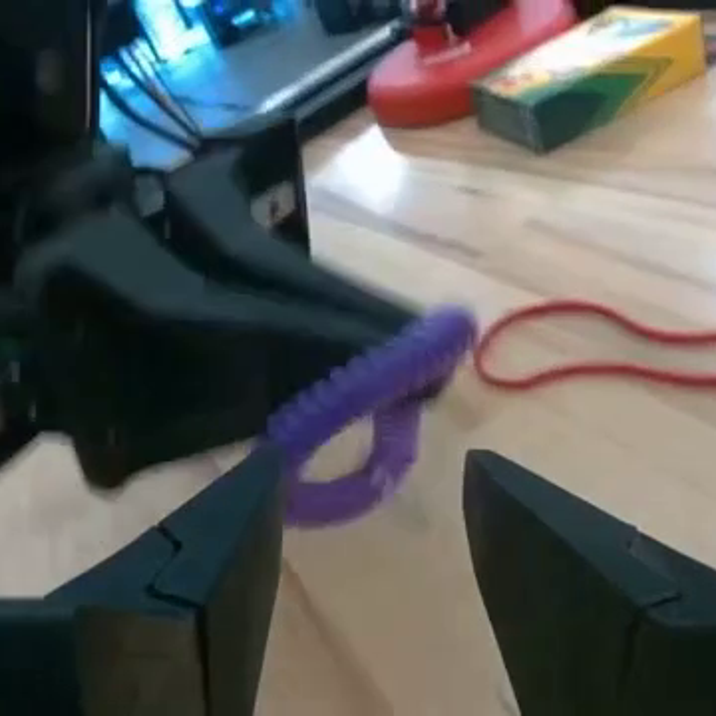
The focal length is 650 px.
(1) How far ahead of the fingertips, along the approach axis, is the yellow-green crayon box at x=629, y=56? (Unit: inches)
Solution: About 10.0 in.
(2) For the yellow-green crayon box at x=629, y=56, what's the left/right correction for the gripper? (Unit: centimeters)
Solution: Right: 14.0 cm.
